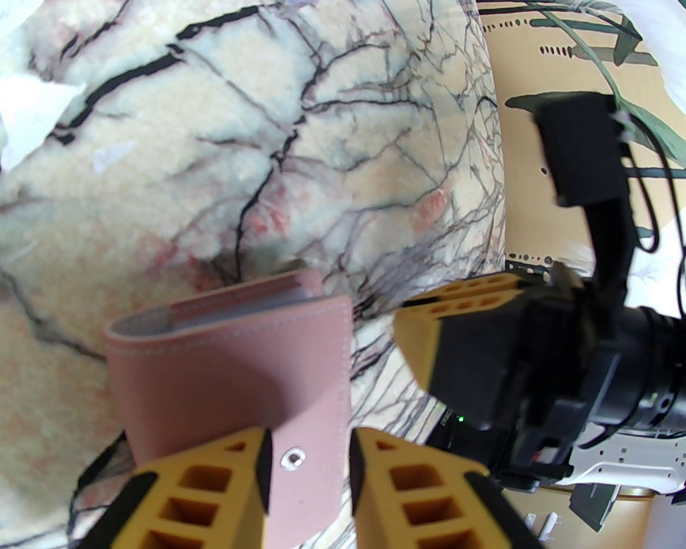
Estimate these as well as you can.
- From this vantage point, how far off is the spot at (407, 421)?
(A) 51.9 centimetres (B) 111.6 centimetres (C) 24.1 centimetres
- C
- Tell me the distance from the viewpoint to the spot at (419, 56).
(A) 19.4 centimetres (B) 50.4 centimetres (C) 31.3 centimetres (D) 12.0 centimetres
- A
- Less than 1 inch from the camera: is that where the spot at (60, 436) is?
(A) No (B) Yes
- A
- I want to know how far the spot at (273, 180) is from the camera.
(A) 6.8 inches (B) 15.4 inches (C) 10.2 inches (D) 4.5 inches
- D
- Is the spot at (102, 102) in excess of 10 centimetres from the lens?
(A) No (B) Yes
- A
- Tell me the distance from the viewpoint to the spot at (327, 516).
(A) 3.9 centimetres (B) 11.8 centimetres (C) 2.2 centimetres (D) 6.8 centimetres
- B
